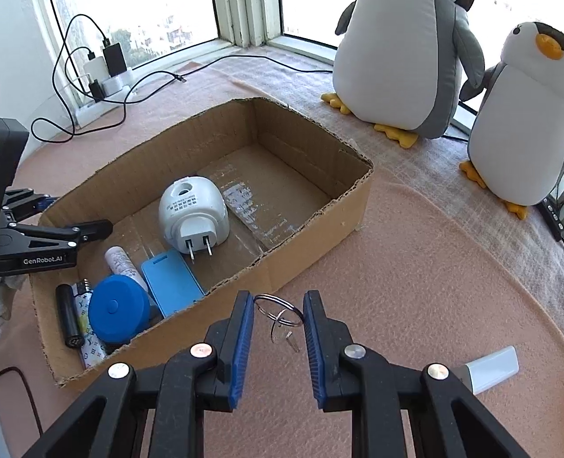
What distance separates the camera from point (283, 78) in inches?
16.72

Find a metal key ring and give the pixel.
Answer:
(279, 310)

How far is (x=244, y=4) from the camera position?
1.539ft

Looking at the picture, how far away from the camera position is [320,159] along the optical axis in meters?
0.232

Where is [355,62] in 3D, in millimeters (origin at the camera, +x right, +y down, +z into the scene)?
(92, -205, 285)

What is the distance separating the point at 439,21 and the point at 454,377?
30.8cm

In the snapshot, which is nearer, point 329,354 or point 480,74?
point 329,354

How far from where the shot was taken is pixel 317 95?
0.381 metres

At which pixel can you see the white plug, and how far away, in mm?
(193, 213), 181 mm

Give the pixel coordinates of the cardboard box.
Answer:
(316, 204)

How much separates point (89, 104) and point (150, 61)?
0.604 ft

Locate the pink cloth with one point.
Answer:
(410, 275)

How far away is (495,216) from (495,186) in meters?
0.035

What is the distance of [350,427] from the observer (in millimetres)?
140

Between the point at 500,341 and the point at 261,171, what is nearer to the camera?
the point at 500,341

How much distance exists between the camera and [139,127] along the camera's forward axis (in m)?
0.363

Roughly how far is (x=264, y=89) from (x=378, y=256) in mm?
324

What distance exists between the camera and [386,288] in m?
0.197

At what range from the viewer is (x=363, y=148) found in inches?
11.70

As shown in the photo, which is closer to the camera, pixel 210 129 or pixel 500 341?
pixel 500 341

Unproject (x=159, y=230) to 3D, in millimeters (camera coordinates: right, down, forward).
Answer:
(-114, 1, 237)
